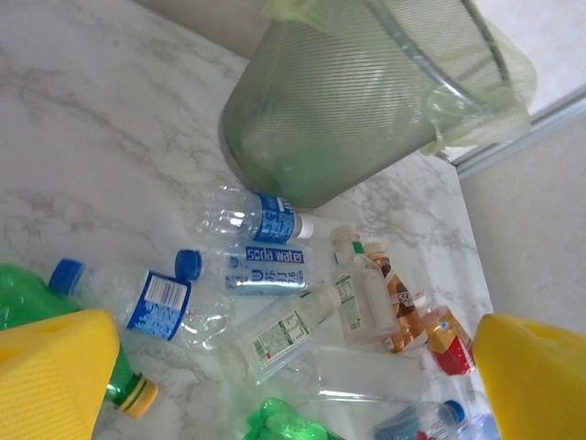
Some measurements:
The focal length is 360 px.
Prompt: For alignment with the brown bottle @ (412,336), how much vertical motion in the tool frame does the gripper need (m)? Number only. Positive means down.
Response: +0.302

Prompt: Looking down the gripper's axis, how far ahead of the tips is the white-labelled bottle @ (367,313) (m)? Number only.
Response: 0.273

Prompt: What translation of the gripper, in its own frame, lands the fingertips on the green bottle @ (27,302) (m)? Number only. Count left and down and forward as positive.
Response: [+0.204, +0.116, +0.132]

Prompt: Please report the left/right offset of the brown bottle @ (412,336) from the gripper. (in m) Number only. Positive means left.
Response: -0.156

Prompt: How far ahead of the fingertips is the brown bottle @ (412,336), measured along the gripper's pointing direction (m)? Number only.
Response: 0.273

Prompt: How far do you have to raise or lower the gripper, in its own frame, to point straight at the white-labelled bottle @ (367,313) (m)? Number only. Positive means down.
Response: +0.260

